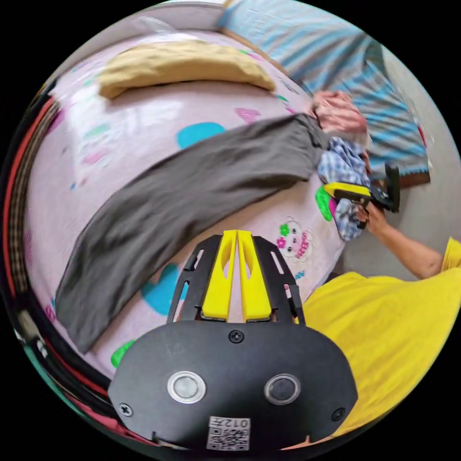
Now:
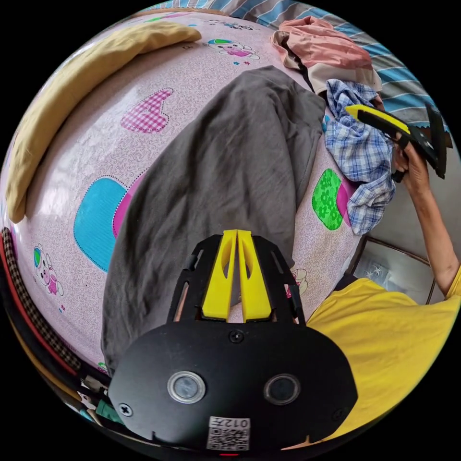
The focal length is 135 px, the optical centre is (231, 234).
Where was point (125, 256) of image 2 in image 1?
[218, 160]
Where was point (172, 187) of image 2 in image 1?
[255, 148]
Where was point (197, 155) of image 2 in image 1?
[268, 144]
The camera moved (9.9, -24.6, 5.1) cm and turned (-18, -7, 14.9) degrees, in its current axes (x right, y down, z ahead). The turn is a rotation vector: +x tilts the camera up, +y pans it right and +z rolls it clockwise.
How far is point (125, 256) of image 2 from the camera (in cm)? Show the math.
In image 1: (218, 160)
Lens distortion: too large to triangulate
Depth ≈ 15.2 cm
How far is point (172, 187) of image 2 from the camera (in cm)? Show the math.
In image 1: (255, 148)
Lens distortion: too large to triangulate
Depth ≈ 15.8 cm
